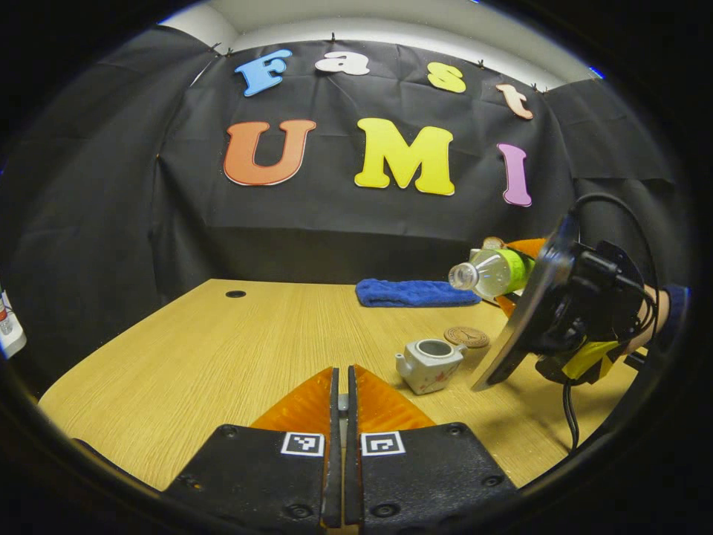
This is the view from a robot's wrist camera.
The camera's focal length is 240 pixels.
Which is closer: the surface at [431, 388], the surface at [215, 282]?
The surface at [431, 388]
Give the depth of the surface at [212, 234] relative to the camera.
62.5 centimeters
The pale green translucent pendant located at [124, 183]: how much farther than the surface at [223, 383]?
Not visible
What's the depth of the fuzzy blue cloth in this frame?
57.8 centimeters
